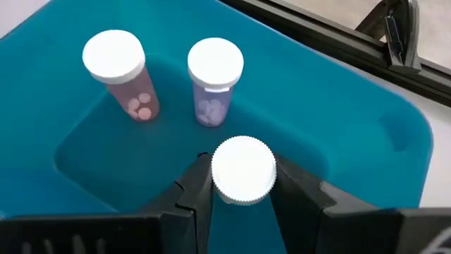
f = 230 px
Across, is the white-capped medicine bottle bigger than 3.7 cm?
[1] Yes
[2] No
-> [2]
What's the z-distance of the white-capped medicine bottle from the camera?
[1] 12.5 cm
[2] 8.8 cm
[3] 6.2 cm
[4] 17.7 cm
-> [2]
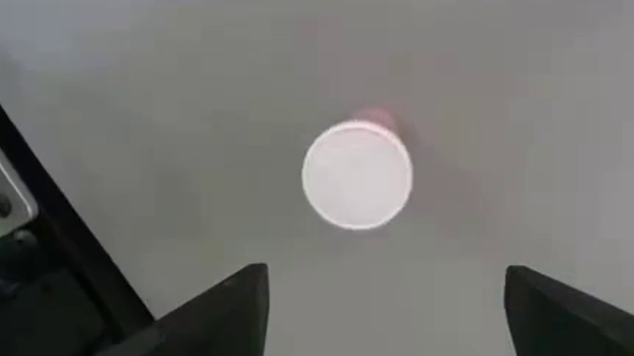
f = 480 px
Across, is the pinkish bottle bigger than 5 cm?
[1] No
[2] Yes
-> [1]
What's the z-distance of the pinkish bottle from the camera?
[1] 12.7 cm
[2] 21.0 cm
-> [1]
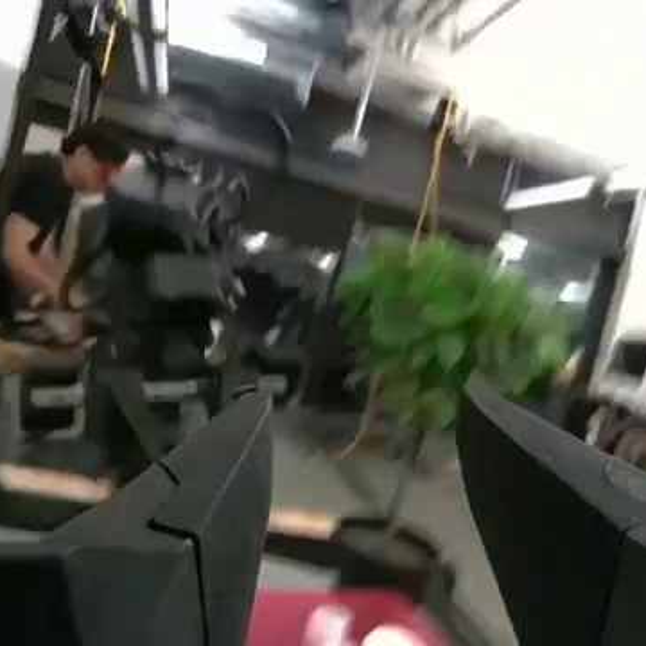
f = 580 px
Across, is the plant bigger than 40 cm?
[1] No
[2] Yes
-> [1]
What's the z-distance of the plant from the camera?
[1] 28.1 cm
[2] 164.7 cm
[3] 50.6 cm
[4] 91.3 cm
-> [3]
